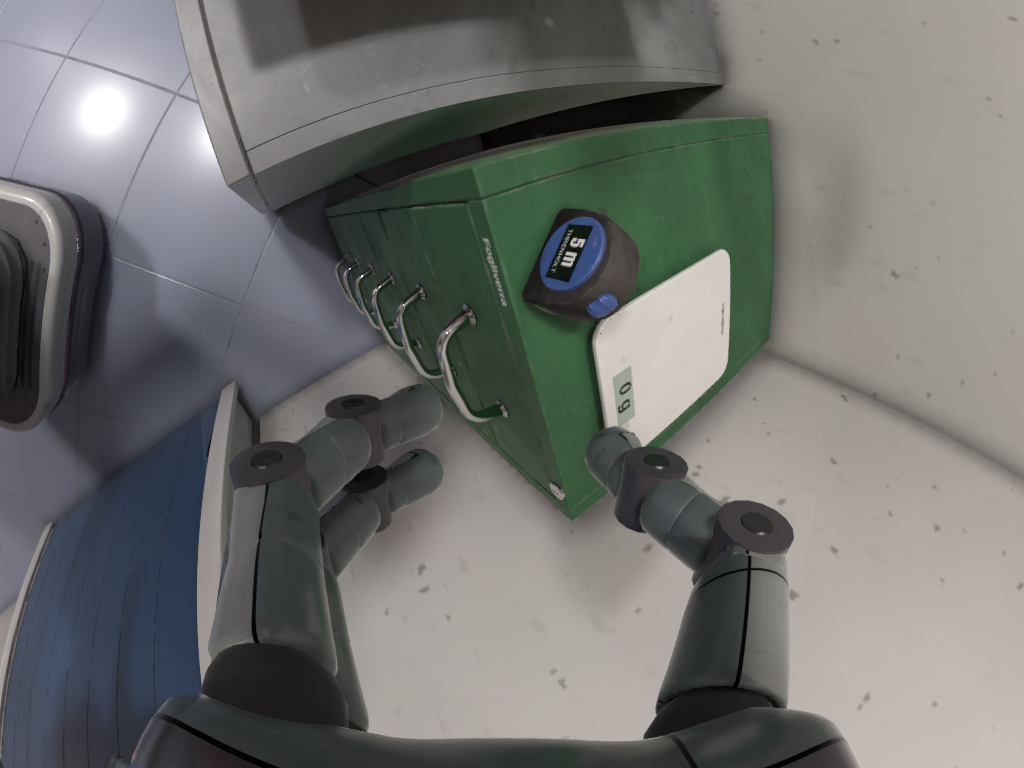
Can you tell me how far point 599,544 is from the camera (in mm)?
416

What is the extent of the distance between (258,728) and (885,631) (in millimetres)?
481

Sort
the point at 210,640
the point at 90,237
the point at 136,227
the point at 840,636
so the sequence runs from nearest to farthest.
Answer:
the point at 210,640
the point at 840,636
the point at 90,237
the point at 136,227

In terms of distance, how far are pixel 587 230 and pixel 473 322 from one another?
0.147 meters

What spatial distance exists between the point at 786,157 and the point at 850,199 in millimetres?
105

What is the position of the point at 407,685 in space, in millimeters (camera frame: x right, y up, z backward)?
(-109, -314, -321)

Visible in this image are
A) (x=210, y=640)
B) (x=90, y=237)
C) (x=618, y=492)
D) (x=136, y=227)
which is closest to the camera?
(x=210, y=640)

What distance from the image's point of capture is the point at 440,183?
26.2 cm

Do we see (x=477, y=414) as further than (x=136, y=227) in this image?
No

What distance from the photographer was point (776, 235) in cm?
46.9

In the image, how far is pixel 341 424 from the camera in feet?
0.297

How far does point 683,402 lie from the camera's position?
16.61 inches

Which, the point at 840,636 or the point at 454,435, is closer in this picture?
the point at 840,636

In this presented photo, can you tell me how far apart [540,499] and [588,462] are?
15.38 inches

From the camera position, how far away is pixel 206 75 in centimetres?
14.4

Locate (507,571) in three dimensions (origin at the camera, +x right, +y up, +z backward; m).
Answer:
(-0.005, -0.213, -0.417)

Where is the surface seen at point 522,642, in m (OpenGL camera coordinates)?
(0.011, -0.261, -0.343)

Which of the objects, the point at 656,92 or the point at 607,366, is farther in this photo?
the point at 656,92

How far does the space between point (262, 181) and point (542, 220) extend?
0.715ft

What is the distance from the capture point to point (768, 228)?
45.0cm

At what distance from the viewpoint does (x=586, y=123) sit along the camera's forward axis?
2.113ft

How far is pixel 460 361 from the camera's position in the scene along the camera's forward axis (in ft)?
1.493

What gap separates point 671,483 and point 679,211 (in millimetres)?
328
